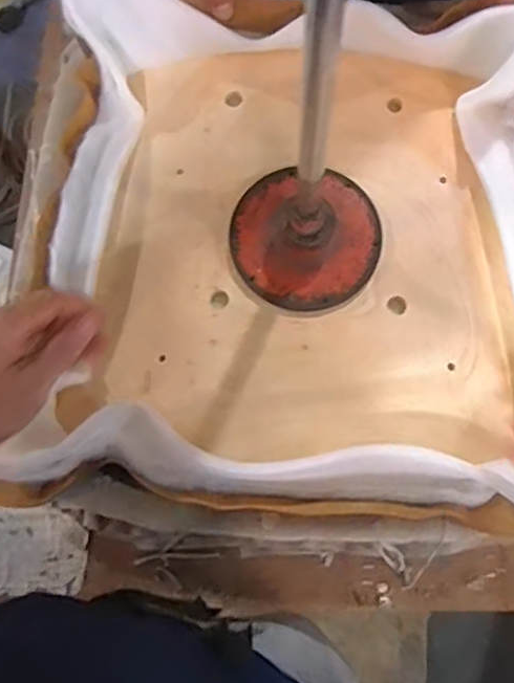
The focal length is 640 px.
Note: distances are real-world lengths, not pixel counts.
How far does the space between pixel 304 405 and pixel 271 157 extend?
0.247 m

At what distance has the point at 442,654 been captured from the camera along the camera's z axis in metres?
1.535

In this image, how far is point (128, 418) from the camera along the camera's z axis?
21.68 inches

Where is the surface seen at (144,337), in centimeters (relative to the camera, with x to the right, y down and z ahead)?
(-10.5, -0.6, 61.8)

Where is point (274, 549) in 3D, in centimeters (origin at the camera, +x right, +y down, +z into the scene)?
(1.7, 18.5, 60.4)

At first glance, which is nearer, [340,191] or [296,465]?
[296,465]

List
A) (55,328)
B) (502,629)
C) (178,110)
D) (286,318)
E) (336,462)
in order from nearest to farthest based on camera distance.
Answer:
(55,328) < (336,462) < (286,318) < (178,110) < (502,629)

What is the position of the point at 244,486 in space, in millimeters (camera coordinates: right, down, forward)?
(-8, 117, 548)

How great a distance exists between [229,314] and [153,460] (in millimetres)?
148

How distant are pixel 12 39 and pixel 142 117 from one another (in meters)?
0.666

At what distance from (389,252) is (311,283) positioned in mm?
84

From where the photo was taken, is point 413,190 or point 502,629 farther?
point 502,629

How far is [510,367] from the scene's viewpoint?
582 millimetres

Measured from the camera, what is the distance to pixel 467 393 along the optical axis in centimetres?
58.2

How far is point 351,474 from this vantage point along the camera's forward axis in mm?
543

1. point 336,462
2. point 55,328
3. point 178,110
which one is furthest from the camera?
point 178,110

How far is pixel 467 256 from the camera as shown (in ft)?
1.999

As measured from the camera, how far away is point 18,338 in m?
0.446

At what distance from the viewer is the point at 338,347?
59.7 cm

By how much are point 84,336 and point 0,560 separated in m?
0.280

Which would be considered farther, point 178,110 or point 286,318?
point 178,110

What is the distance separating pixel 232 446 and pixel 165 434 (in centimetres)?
6.8

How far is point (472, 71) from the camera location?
0.638 m
